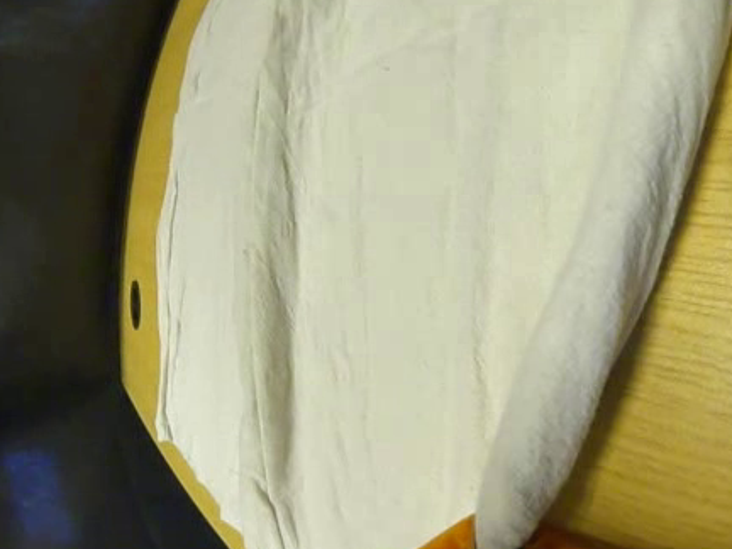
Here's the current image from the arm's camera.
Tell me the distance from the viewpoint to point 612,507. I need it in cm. 10.3
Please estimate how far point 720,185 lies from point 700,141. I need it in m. 0.011
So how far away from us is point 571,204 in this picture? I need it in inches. 4.4
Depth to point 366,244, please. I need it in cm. 17.6
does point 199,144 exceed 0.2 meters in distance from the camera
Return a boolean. True
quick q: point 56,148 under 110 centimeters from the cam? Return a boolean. True
